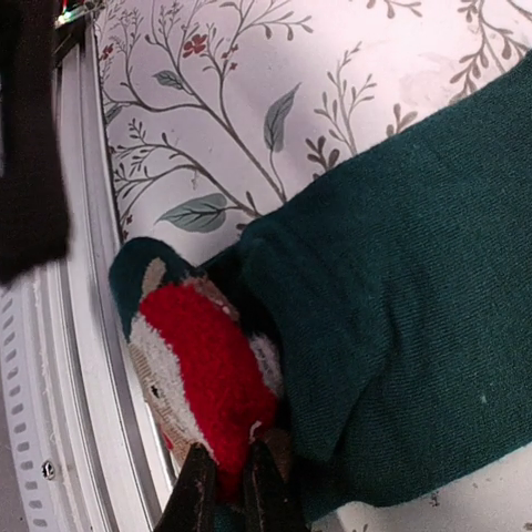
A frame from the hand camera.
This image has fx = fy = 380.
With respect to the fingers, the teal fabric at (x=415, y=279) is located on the right.
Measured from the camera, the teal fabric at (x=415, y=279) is 82 mm away.
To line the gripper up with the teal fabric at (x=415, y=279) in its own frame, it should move 44 mm to the right and 48 mm up.
